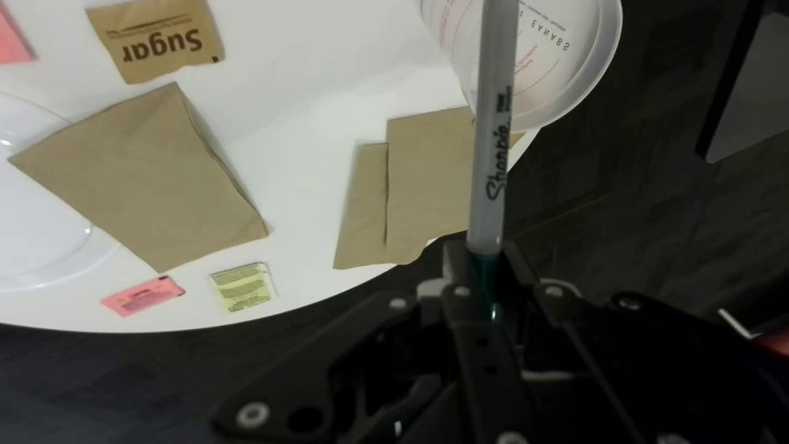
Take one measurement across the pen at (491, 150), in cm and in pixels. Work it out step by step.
Actual span ≈ 1.1 cm
Edges: (474, 149), (508, 152)
Span in pixels = √((508 - 474)² + (152 - 149)²) = 34 px
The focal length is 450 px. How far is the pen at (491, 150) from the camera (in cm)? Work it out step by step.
Depth = focal length × actual span / span in pixels = 450 × 1.1 / 34 = 14.6 cm
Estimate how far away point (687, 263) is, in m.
3.097
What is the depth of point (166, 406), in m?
2.023
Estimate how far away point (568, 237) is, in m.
2.307
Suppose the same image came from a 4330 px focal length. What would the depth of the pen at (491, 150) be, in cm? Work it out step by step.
Depth = focal length × actual span / span in pixels = 4330 × 1.1 / 34 = 140.1 cm
